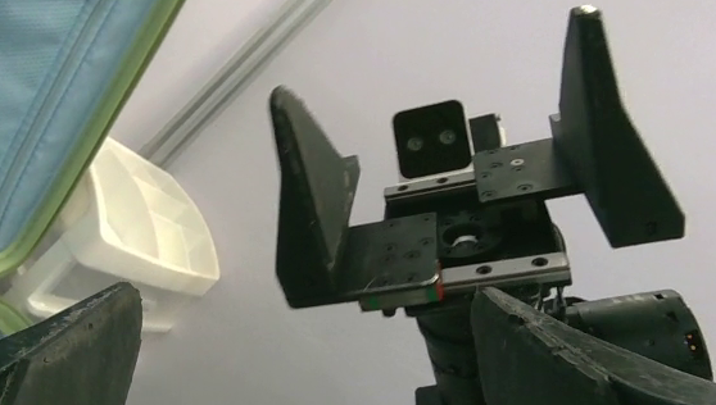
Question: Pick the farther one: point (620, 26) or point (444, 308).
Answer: point (620, 26)

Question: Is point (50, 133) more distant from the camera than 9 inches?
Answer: yes

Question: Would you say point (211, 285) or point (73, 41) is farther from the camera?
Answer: point (211, 285)

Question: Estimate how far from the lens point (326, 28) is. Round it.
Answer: 30 inches

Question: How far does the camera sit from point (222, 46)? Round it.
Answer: 29 inches

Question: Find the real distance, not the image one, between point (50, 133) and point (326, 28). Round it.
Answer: 16 inches

